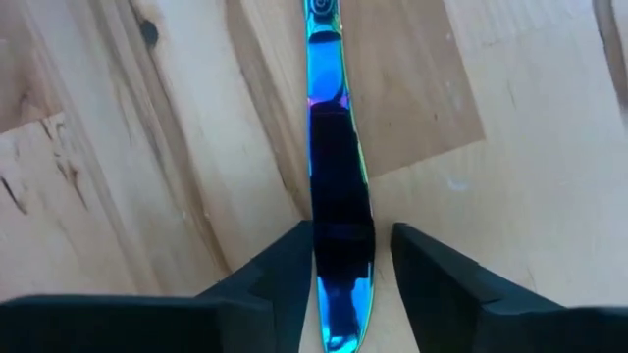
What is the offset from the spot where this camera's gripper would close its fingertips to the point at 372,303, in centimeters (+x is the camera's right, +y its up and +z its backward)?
(0.4, -1.3, 2.8)

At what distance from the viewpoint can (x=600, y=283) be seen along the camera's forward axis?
0.281 ft

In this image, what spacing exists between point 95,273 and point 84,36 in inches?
2.26

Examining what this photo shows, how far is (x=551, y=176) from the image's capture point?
0.263 feet

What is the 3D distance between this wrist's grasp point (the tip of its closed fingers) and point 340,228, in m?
0.032

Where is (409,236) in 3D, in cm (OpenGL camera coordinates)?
(2.2, -1.3, -7.5)

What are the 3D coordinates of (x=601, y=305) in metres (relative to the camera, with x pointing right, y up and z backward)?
(0.079, -0.035, -0.087)

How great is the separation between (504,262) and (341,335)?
4.7 cm

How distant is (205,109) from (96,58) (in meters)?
0.027

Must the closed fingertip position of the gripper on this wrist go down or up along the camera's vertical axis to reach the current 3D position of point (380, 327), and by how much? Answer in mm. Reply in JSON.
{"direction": "down", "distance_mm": 20}

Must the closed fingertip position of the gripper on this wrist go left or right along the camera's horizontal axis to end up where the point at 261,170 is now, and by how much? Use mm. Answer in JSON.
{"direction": "left", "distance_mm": 23}

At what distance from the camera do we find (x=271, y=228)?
3.14 inches

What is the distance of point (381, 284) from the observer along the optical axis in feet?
0.271

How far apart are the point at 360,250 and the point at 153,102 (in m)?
0.061

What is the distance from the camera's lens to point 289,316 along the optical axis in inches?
2.64

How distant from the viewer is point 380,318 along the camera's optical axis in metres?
0.084

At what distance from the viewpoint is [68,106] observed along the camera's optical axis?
7.3 cm

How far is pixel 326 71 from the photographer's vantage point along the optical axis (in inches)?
2.85

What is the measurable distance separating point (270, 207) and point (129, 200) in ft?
0.113

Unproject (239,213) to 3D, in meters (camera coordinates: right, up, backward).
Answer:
(-0.019, -0.008, -0.079)

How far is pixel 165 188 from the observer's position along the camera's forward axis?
77mm

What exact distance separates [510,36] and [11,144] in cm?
12.0
